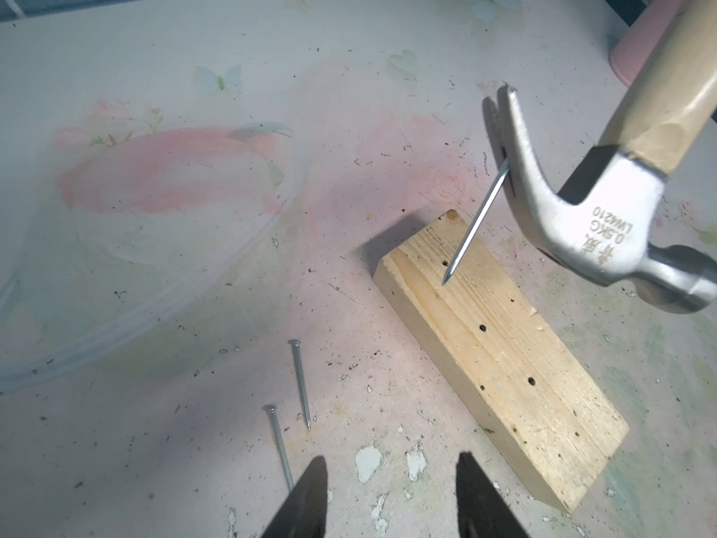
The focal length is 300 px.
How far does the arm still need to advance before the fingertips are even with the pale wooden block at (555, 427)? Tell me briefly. Around 8.1 cm forward.
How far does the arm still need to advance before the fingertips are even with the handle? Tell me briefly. Around 7.0 cm forward.
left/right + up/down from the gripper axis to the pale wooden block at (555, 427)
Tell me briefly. You'd move 11.2 cm right and 8.4 cm down.
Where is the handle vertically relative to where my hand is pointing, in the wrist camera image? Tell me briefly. Target offset 10.4 cm up.
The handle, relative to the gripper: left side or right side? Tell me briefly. Confirmed: right.
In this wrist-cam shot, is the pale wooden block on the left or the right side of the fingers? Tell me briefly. Right, that's it.
